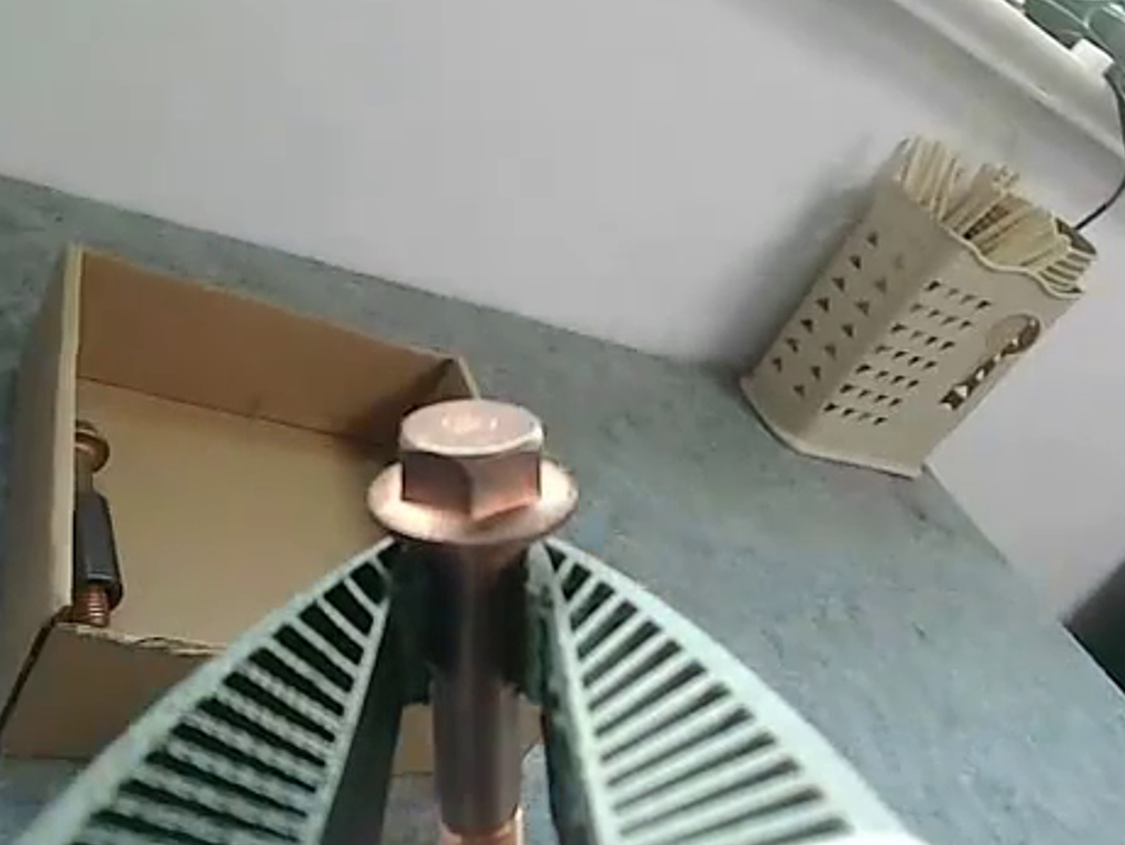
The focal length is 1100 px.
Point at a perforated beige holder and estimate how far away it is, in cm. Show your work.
Position in the image: (906, 330)
Edge pixels: (828, 457), (1010, 193)
Size in the image = √((1010 - 828)² + (457 - 193)²) = 321 px
Actual size ≈ 21.7 cm
Distance = focal length · actual size / size in the image = 1100 · 21.7 / 321 = 74.4 cm
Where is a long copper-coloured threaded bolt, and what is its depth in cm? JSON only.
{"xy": [474, 492], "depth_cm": 10.3}
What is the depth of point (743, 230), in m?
0.677
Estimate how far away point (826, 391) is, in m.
0.726
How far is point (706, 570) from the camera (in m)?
0.530
